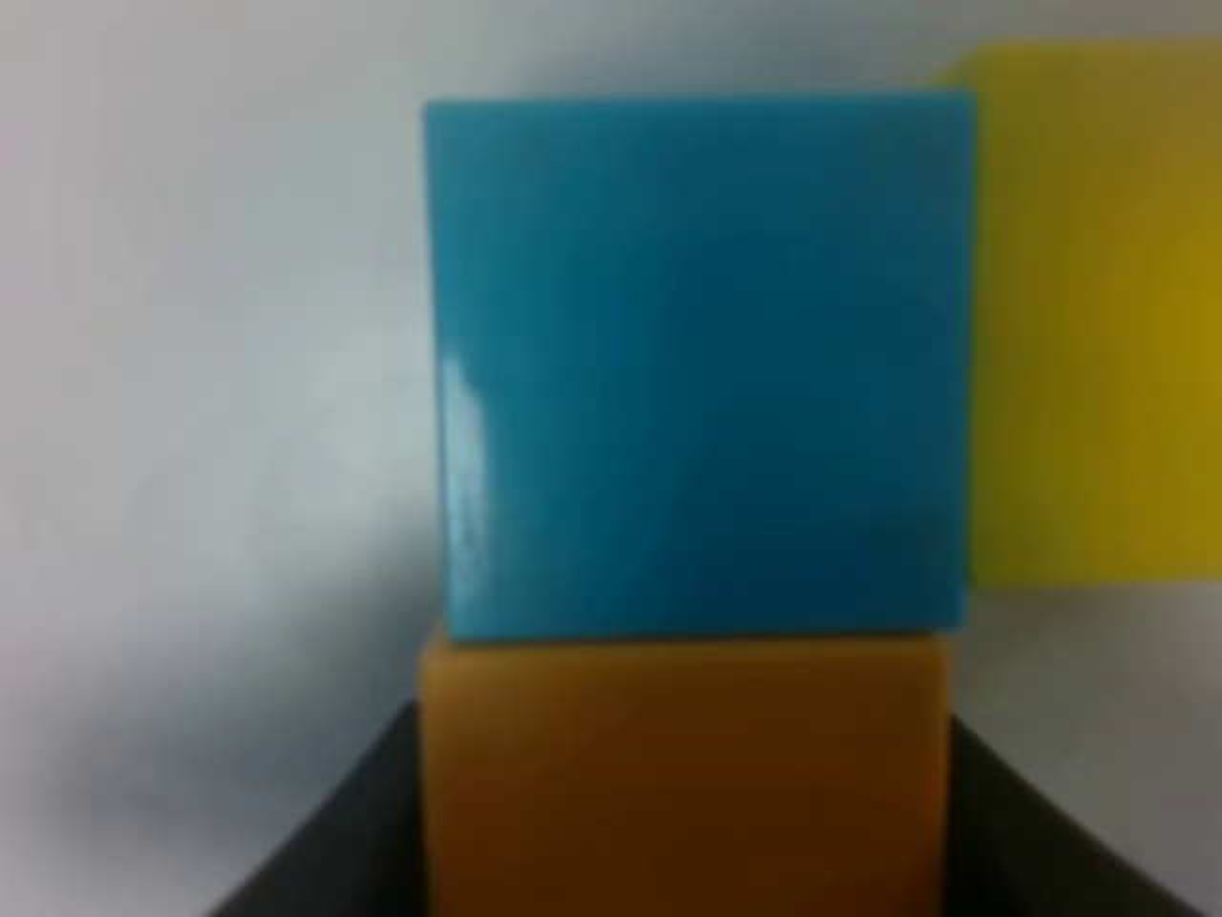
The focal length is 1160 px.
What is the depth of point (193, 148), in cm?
12.6
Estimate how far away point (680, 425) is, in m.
0.091
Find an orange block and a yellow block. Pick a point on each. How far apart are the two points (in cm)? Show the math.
Orange block: at (684, 803), depth: about 9.7 cm
Yellow block: at (1098, 308), depth: about 10.1 cm
Difference in the image plane: about 5.5 cm
Depth difference = 10.1 - 9.7 = 0.4 cm
Total distance = sqrt(difference in the image plane^2 + depth difference^2) = sqrt(5.5^2 + 0.4^2) = 5.5 cm
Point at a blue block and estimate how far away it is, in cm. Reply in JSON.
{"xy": [697, 363], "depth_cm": 9.1}
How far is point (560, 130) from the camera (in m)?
0.087
